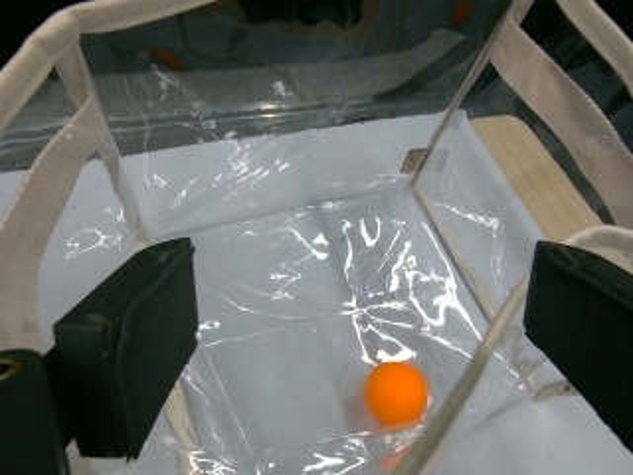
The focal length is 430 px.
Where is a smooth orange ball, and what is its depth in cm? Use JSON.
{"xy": [396, 384], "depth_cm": 26.7}
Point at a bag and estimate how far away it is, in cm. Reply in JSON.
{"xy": [362, 159], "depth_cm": 40.2}
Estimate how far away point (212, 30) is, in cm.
20.5
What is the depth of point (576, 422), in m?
0.308
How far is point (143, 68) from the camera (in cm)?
20.4
